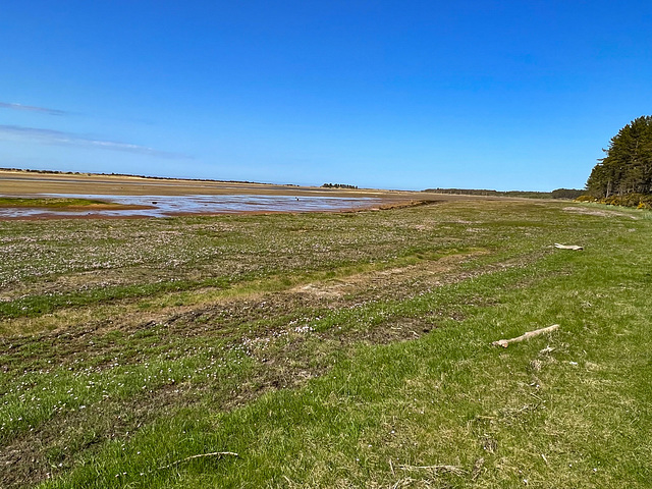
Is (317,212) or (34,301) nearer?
(34,301)

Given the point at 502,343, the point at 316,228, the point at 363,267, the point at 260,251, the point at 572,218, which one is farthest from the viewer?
the point at 572,218

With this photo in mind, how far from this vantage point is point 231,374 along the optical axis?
962cm

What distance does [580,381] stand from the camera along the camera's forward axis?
851 centimetres

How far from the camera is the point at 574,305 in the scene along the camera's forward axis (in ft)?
47.6

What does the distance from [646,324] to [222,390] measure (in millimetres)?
14459

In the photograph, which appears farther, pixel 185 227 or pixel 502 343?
pixel 185 227

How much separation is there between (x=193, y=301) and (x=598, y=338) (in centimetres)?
1674

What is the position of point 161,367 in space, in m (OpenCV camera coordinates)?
(-4.89, 3.65, 9.95)

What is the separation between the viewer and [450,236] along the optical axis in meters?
41.1

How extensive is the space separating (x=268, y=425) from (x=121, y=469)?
269cm

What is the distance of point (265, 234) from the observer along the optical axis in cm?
3997

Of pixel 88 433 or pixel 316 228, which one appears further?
pixel 316 228

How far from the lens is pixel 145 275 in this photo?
2097 cm

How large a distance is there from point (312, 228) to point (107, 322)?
35102 mm

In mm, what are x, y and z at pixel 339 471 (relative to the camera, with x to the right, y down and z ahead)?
(240, 3951, 5832)

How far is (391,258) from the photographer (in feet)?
92.0

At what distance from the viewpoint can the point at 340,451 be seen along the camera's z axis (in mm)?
6273

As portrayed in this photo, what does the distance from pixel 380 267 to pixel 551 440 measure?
18.8 meters

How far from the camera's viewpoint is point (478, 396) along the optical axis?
7.99 metres

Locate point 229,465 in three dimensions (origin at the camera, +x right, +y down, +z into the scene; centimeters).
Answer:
(-174, 398, 604)

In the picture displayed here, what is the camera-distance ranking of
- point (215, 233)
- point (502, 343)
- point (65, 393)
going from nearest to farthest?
point (65, 393) < point (502, 343) < point (215, 233)

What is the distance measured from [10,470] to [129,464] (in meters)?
2.22
